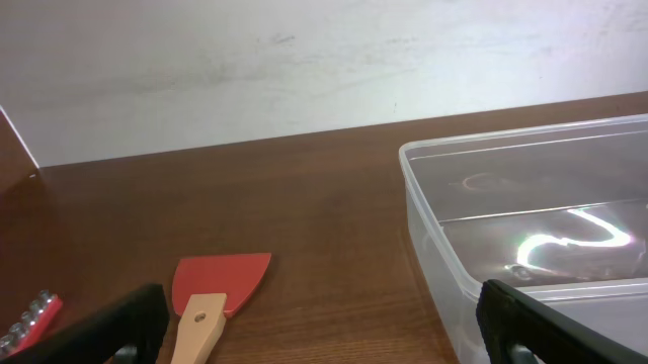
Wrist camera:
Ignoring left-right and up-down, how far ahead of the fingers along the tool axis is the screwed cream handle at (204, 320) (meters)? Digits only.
0.124
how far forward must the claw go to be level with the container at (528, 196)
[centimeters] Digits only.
23.9
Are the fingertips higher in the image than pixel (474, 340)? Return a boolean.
true
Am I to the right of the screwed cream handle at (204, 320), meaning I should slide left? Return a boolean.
true
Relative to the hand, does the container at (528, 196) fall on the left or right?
right
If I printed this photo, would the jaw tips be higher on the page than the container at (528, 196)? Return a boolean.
false
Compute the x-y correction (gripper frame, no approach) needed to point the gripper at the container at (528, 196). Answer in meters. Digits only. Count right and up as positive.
(0.218, -0.095)
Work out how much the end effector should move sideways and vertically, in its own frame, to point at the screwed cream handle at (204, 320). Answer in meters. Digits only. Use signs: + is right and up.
(-0.101, -0.151)
